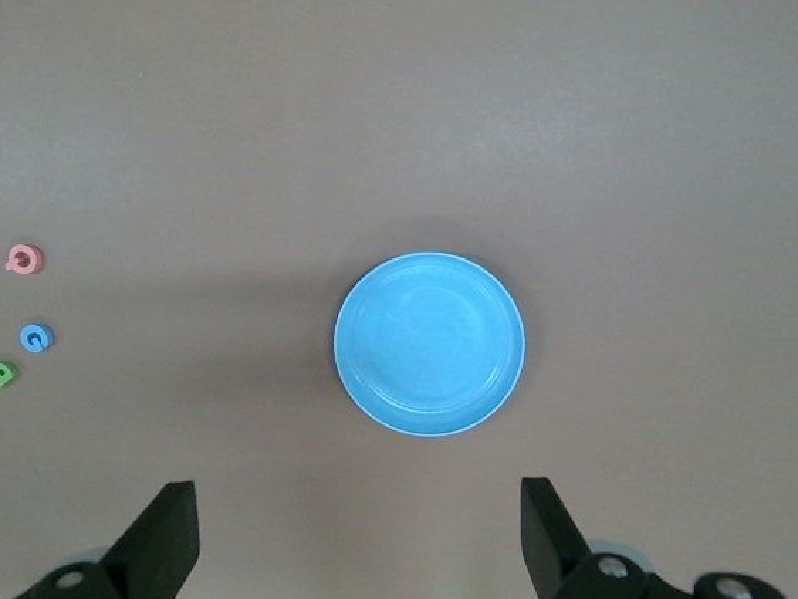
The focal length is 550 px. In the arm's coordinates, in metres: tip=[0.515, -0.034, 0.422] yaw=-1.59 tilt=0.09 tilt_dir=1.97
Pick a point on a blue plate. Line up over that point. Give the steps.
Blue plate: pixel (428, 328)
Going straight down, the gripper lands at: (414, 284)
Gap right in the image ≈ 0.014 m
Gap up in the image ≈ -0.049 m
Image right, in the arm's axes = (cos(yaw), sin(yaw)) = (cos(-1.59), sin(-1.59)) = (-0.019, -1.000)
Image up, in the arm's axes = (-sin(yaw), cos(yaw)) = (1.000, -0.019)
Move = gap right × image right + gap up × image up = 0.014 × (-0.019, -1.000) + (-0.049) × (1.000, -0.019) = (-0.049, -0.013) m
Goal = tip + move = (0.515, -0.034) + (-0.049, -0.013) = (0.466, -0.047) m
Distance to move = √((-0.049)² + (-0.013)²) = 0.051 m
Lined up to begin with (within 0.02 m)? 0.051 ≥ 0.02, so no
